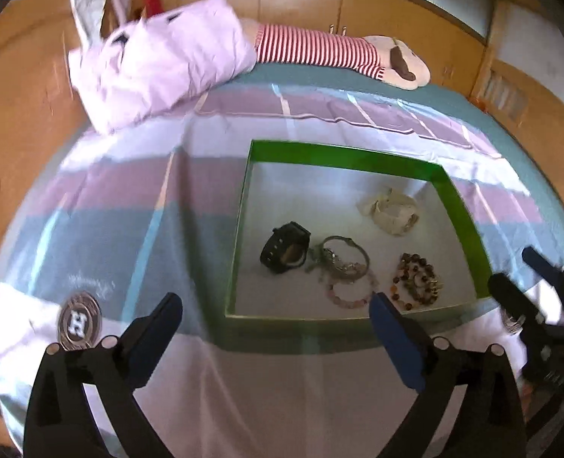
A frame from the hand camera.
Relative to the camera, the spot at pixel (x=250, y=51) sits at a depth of 56 centimeters.
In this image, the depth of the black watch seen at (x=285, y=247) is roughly 19 centimeters.
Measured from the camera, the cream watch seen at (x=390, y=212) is 27 centimeters away.
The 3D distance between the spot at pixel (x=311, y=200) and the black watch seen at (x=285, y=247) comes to 13 centimeters.
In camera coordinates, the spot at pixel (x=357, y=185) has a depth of 31 centimeters.
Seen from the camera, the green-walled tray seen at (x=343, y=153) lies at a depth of 27 centimeters.
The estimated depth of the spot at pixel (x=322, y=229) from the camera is 28 centimeters.
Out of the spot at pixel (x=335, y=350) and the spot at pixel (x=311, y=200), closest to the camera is the spot at pixel (x=335, y=350).
